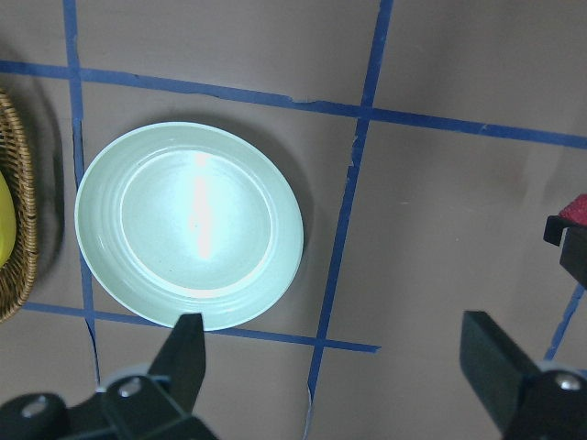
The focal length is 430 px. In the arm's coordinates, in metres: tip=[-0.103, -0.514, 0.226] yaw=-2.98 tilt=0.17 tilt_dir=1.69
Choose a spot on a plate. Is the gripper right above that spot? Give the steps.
Plate: pixel (188, 219)
Going straight down, the gripper lands at: (320, 167)
Error right in the picture: about -0.119 m
Error up in the picture: about -0.045 m
Picture right, in the arm's axes = (cos(yaw), sin(yaw)) = (cos(-2.98), sin(-2.98)) = (-0.987, -0.161)
Picture up, in the arm's axes = (-sin(yaw), cos(yaw)) = (0.161, -0.987)
Move = error right * picture right + error up * picture up = -0.119 * (-0.987, -0.161) + (-0.045) * (0.161, -0.987) = (0.110, 0.064) m
Goal = tip + move = (-0.103, -0.514) + (0.110, 0.064) = (0.007, -0.450) m
Distance to move = sqrt(0.110^2 + 0.064^2) = 0.127 m
Lined up (within 0.02 m)? 0.127 >= 0.02, so no
